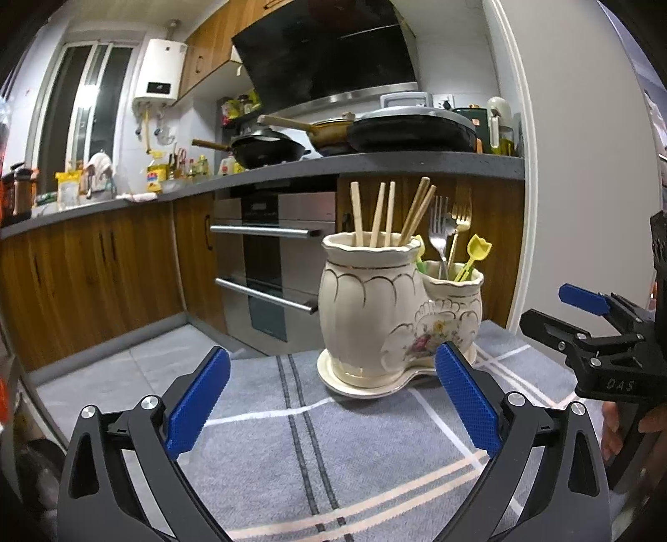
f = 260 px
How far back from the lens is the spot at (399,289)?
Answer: Approx. 19.3 cm
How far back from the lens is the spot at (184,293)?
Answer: Approx. 130.4 cm
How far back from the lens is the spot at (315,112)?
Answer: Approx. 119.1 cm
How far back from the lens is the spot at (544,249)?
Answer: Approx. 30.0 cm
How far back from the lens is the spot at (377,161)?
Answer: Approx. 50.8 cm
